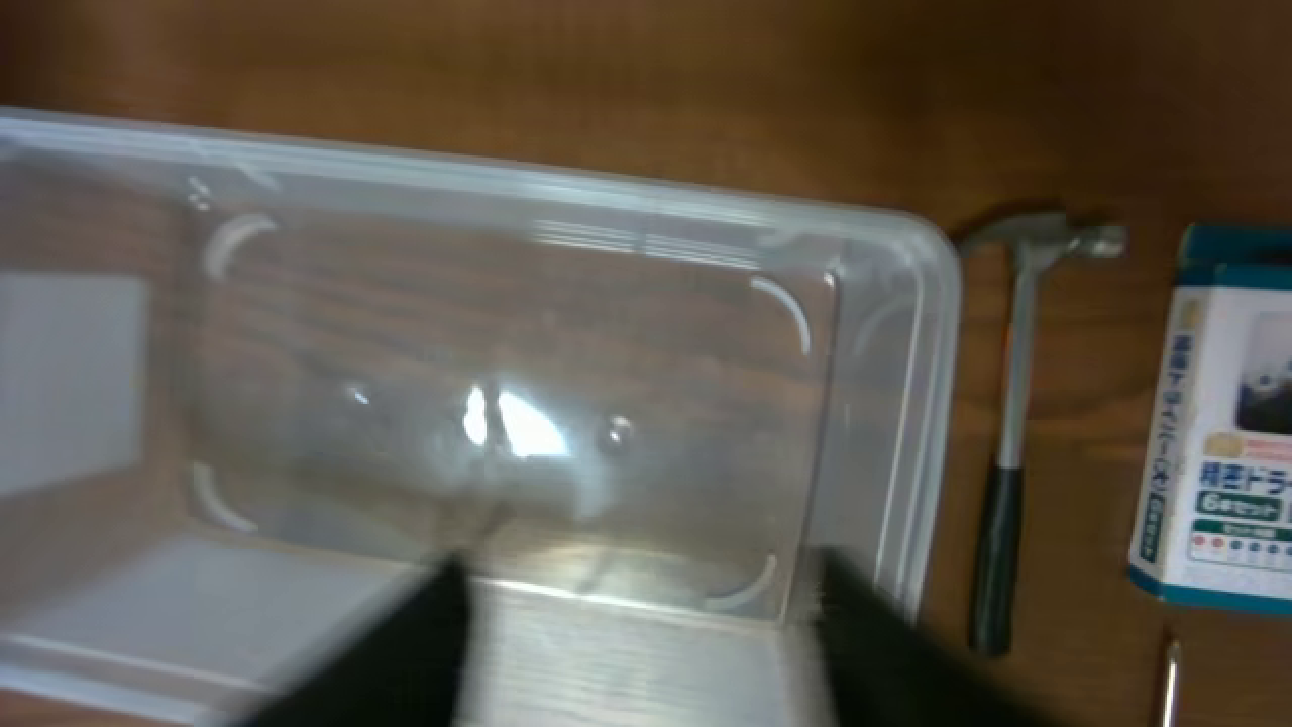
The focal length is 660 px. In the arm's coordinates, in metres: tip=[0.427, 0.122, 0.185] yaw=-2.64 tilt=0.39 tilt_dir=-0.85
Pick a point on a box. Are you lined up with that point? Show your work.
Box: at (1214, 517)
Where the gripper would land: (680, 418)
Error right in the image ≈ 0.204 m
Error up in the image ≈ -0.032 m
Image right, in the arm's axes = (cos(yaw), sin(yaw)) = (cos(-2.64), sin(-2.64)) = (-0.877, -0.481)
Image up, in the arm's axes = (-sin(yaw), cos(yaw)) = (0.481, -0.877)
Move = error right × image right + error up × image up = 0.204 × (-0.877, -0.481) + (-0.032) × (0.481, -0.877) = (-0.194, -0.070) m
New position = tip + move = (0.427, 0.122) + (-0.194, -0.070) = (0.233, 0.052) m
Distance to move = √((-0.194)² + (-0.070)²) = 0.206 m
Lined up (within 0.02 m)? 0.206 ≥ 0.02, so no
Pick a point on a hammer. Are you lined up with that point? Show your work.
Hammer: at (1042, 241)
Where the gripper would land: (680, 418)
Error right in the image ≈ 0.139 m
Error up in the image ≈ 0.073 m
Image right, in the arm's axes = (cos(yaw), sin(yaw)) = (cos(-2.64), sin(-2.64)) = (-0.877, -0.481)
Image up, in the arm's axes = (-sin(yaw), cos(yaw)) = (0.481, -0.877)
Move = error right × image right + error up × image up = 0.139 × (-0.877, -0.481) + 0.073 × (0.481, -0.877) = (-0.087, -0.131) m
New position = tip + move = (0.427, 0.122) + (-0.087, -0.131) = (0.340, -0.009) m
Distance to move = √((-0.087)² + (-0.131)²) = 0.157 m
Lined up (within 0.02 m)? 0.157 ≥ 0.02, so no
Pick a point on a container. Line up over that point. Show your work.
Container: at (374, 360)
Where the gripper would land: (680, 418)
Error right in the image ≈ -0.139 m
Error up in the image ≈ 0.024 m
Image right, in the arm's axes = (cos(yaw), sin(yaw)) = (cos(-2.64), sin(-2.64)) = (-0.877, -0.481)
Image up, in the arm's axes = (-sin(yaw), cos(yaw)) = (0.481, -0.877)
Move = error right × image right + error up × image up = -0.139 × (-0.877, -0.481) + 0.024 × (0.481, -0.877) = (0.133, 0.046) m
New position = tip + move = (0.427, 0.122) + (0.133, 0.046) = (0.560, 0.168) m
Distance to move = √(0.133² + 0.046²) = 0.141 m
Already lined up (within 0.02 m)? 0.141 ≥ 0.02, so no
